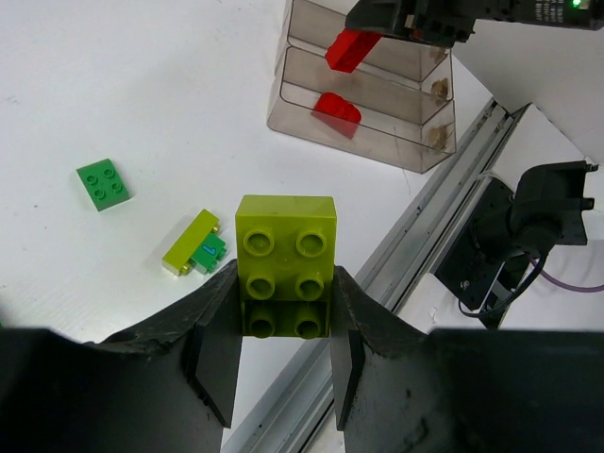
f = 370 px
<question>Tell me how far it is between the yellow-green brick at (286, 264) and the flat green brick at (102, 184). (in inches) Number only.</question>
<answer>11.6</answer>
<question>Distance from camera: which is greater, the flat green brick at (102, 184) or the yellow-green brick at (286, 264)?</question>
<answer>flat green brick</answer>
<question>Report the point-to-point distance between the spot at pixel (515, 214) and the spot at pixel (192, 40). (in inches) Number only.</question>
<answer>17.0</answer>
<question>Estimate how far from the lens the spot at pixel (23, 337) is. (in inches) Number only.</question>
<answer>1.4</answer>
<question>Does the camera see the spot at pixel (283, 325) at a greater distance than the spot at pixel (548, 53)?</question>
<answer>no</answer>
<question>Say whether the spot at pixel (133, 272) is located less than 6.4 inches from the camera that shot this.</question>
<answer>no</answer>
